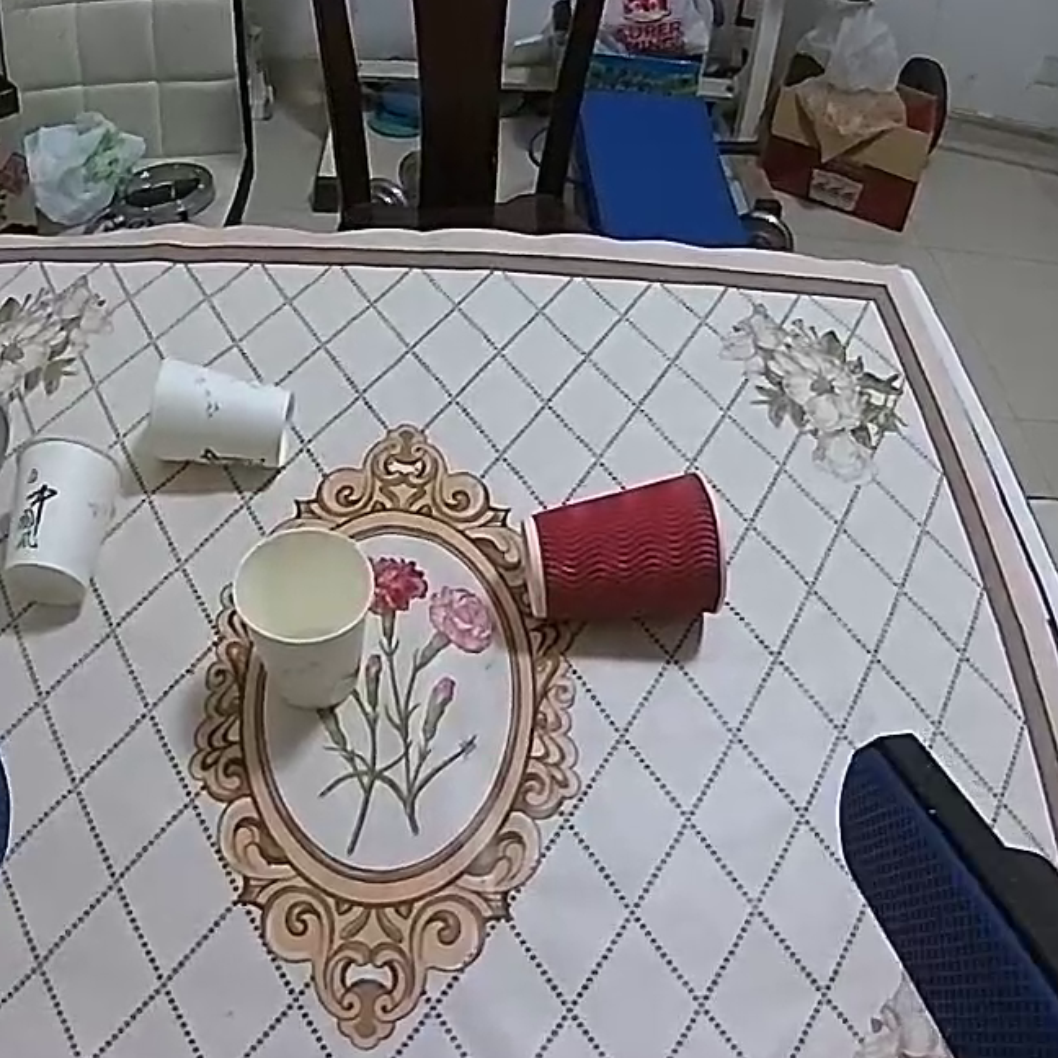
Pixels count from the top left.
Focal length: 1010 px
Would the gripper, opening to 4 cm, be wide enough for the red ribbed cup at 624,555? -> No
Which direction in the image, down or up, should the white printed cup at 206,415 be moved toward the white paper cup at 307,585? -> Down
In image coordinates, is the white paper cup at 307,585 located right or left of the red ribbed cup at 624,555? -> Left
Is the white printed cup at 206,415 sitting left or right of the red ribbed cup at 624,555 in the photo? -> Left
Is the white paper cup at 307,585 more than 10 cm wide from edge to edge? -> No
